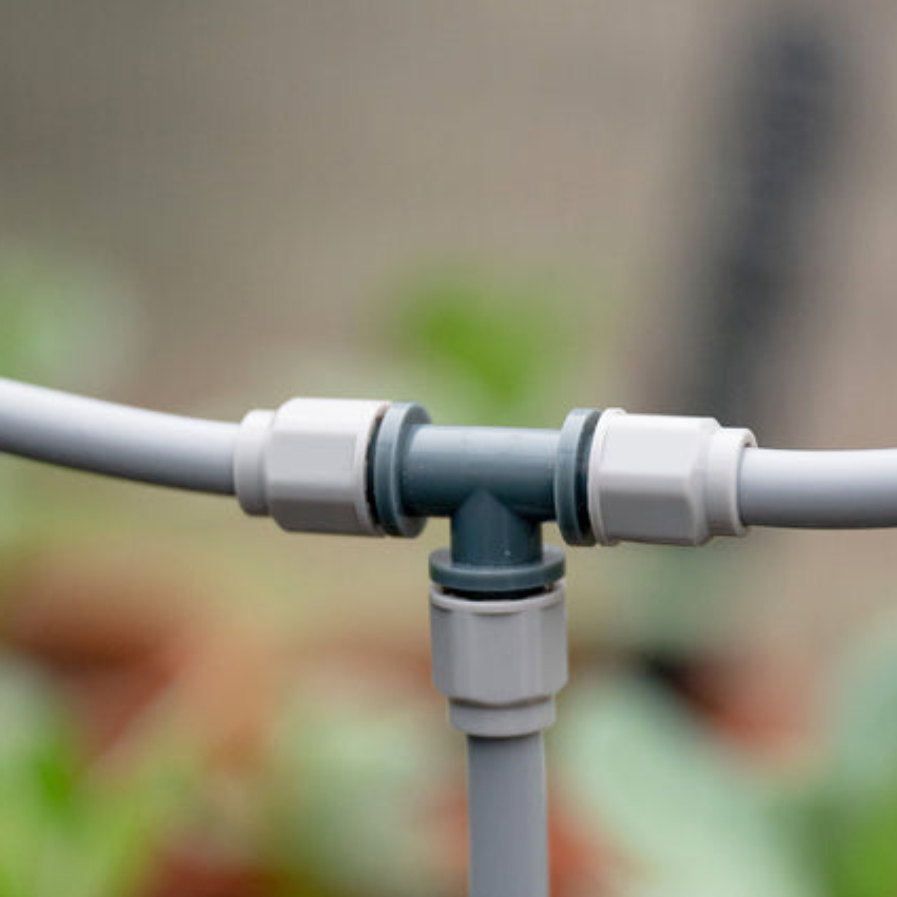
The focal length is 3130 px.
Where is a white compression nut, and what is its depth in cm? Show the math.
Position in the image: (665, 478)
Endpoints: (589, 482), (739, 473)
Size in the image = sqrt((739 - 589)^2 + (482 - 473)^2) = 150 px
True size ≈ 1.8 cm
Depth = focal length * true size / size in the image = 3130 * 1.8 / 150 = 37.6 cm
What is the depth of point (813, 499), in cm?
38.0
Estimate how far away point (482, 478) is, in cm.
39.1
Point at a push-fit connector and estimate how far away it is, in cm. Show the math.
Position in the image: (492, 480)
Endpoints: (235, 471), (737, 492)
Size in the image = sqrt((737 - 235)^2 + (492 - 471)^2) = 502 px
True size ≈ 6.3 cm
Depth = focal length * true size / size in the image = 3130 * 6.3 / 502 = 39.3 cm
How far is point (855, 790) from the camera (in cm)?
56.3
